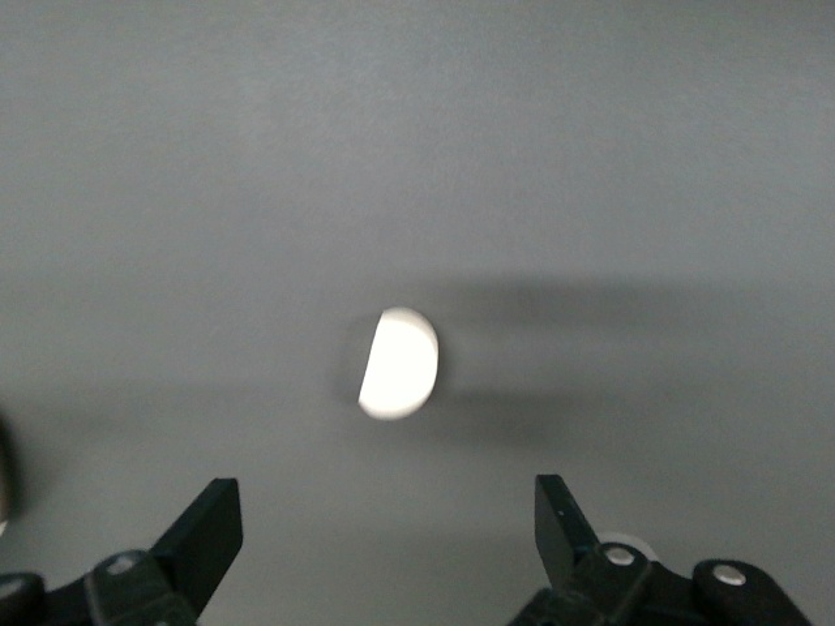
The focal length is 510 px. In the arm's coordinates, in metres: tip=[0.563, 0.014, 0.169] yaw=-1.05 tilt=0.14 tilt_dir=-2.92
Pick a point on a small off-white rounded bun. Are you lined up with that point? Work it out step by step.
Small off-white rounded bun: pixel (401, 372)
Where the gripper would land: (414, 368)
Error right in the picture ~ -0.008 m
Error up in the picture ~ -0.002 m
Picture right, in the arm's axes = (cos(yaw), sin(yaw)) = (cos(-1.05), sin(-1.05)) = (0.498, -0.867)
Picture up, in the arm's axes = (-sin(yaw), cos(yaw)) = (0.867, 0.498)
Move = error right * picture right + error up * picture up = -0.008 * (0.498, -0.867) + (-0.002) * (0.867, 0.498) = (-0.006, 0.006) m
New position = tip + move = (0.563, 0.014) + (-0.006, 0.006) = (0.557, 0.020) m
Distance to move = sqrt((-0.006)**2 + 0.006**2) = 0.008 m
Lined up (within 0.02 m)? 0.008 < 0.02, so yes
